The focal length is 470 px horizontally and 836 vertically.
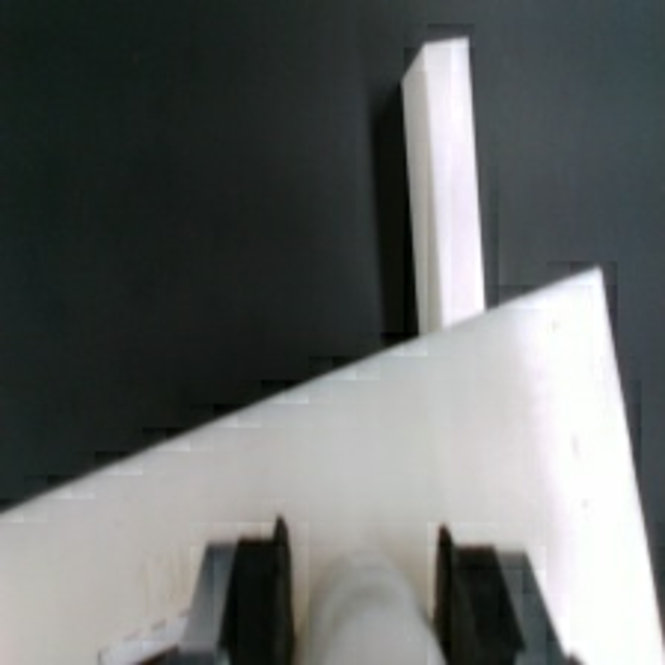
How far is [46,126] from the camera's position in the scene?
7.94 inches

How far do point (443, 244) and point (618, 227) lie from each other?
0.12 m

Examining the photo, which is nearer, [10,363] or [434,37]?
[10,363]

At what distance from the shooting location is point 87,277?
20.4 centimetres

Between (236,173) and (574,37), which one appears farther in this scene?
(574,37)

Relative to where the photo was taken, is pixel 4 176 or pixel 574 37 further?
pixel 574 37

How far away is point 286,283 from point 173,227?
52mm

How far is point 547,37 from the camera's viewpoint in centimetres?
24.4

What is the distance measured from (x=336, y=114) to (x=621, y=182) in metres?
0.15

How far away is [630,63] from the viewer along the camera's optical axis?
25.3cm

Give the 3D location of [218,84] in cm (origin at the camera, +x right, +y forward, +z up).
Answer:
(-5.4, 21.5, 6.2)

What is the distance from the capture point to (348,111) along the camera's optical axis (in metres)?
0.23

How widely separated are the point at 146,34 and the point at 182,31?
0.01 meters

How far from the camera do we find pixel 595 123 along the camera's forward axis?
249 mm

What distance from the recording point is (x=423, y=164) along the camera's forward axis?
21.2 centimetres

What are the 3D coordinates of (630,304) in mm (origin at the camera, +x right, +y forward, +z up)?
(157, 251, 7)

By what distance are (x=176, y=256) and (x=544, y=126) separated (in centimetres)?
18.7

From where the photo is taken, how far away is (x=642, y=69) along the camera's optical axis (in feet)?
0.83

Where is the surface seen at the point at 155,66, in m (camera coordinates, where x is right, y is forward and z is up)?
(-0.081, 0.210, 0.065)

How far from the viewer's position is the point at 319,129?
0.731 feet
